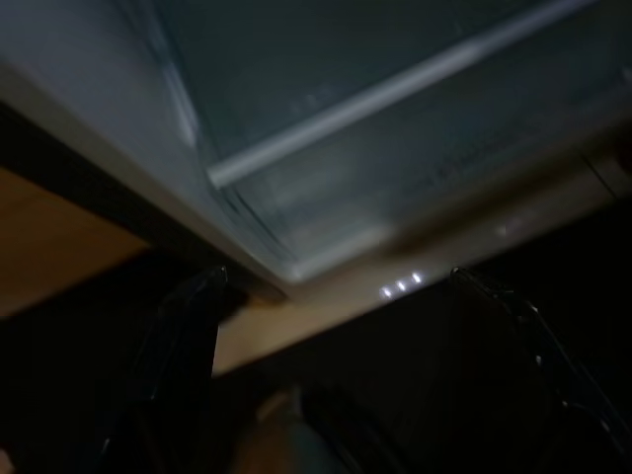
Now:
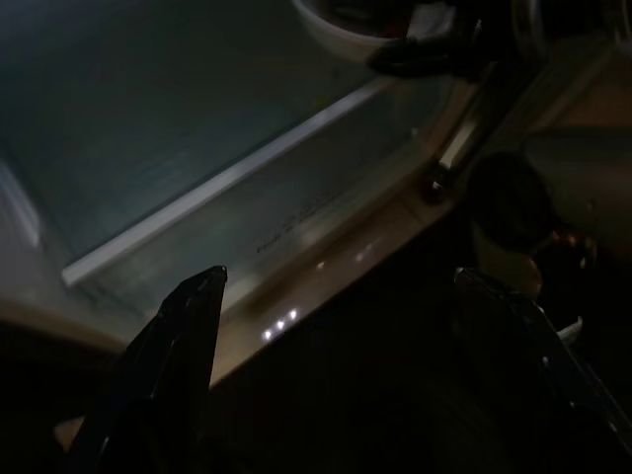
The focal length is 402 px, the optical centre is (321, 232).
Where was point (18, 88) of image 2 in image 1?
out of view
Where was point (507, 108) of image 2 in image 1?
out of view
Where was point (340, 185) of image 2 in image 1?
[516, 129]
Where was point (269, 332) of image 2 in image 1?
[398, 283]
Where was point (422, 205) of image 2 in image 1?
[616, 172]
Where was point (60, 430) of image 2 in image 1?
hidden
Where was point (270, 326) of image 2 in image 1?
[401, 278]
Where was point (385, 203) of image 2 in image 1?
[565, 163]
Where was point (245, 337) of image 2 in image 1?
[373, 283]
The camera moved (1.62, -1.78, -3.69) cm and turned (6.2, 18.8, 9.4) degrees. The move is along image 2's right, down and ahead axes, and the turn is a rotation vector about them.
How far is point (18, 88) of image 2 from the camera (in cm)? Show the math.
Same point in image 1: out of view, so can't triangulate
Depth by eye ≈ 34.1 cm
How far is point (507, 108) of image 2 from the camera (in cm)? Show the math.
Same point in image 1: out of view, so can't triangulate
Depth by eye ≈ 44.8 cm
